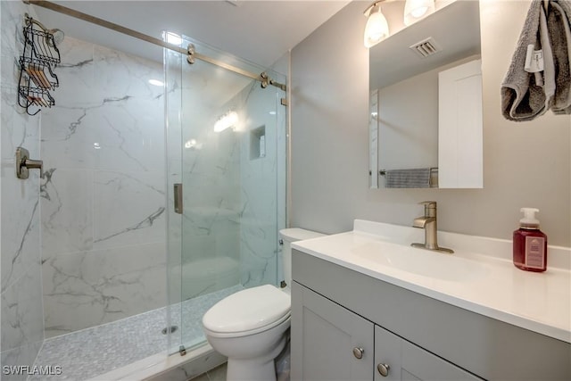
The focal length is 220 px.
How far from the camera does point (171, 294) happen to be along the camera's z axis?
4.92 ft

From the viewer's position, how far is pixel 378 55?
1138mm

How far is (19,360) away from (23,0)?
1.89 m

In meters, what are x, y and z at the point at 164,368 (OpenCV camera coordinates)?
(-0.68, 1.00, 1.25)

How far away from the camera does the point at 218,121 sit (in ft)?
5.57

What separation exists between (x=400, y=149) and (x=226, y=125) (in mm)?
1282

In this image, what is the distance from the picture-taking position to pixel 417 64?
3.27ft

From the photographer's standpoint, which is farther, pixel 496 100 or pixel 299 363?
pixel 299 363

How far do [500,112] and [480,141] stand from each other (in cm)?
10

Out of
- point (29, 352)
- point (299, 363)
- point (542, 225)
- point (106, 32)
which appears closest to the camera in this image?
point (542, 225)

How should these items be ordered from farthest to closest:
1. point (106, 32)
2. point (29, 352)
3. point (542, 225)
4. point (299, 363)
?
1. point (106, 32)
2. point (29, 352)
3. point (299, 363)
4. point (542, 225)

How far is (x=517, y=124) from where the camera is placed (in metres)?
0.74

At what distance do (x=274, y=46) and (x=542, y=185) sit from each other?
1.76 meters

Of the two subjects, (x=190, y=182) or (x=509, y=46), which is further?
(x=190, y=182)

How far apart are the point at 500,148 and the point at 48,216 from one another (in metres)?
2.65

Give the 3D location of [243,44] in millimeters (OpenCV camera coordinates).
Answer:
(-320, -1106, 1673)

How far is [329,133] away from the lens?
144 centimetres

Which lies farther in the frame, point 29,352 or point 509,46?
point 29,352

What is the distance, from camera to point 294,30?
1.54 m

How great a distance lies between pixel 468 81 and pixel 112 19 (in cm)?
204

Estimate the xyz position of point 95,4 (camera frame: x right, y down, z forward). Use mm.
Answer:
(-1140, -1110, 1324)

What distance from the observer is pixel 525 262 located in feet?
2.17

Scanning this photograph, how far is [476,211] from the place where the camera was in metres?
0.83
